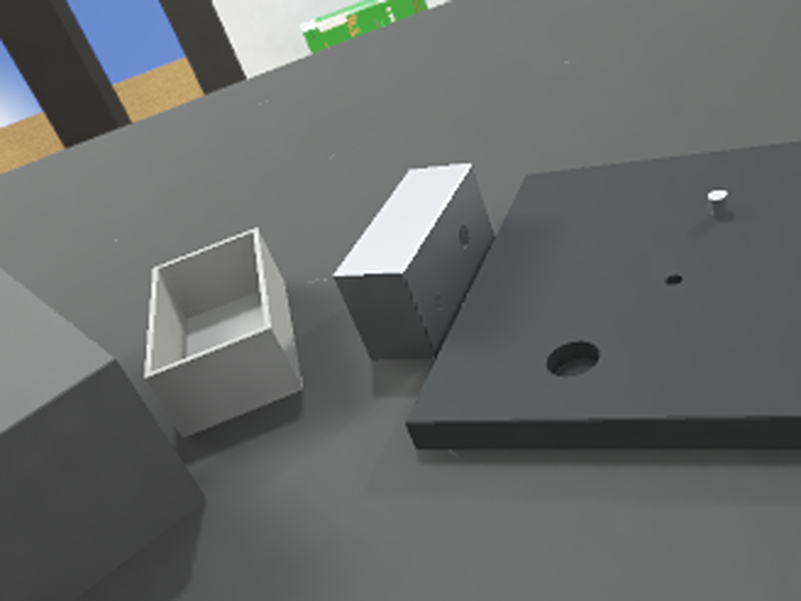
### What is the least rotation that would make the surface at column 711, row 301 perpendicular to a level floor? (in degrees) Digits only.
90

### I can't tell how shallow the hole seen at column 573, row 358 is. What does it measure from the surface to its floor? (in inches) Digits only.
0.3

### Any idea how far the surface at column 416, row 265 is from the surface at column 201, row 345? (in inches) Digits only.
4.3

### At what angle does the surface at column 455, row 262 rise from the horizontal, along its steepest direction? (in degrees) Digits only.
90

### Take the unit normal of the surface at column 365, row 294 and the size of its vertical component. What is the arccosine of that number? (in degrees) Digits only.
90

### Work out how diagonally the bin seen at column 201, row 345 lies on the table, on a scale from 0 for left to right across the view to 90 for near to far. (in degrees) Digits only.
79

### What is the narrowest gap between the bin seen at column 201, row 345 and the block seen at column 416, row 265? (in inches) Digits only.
1.0

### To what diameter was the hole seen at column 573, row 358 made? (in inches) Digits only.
0.6

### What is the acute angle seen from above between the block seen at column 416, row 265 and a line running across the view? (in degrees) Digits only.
67

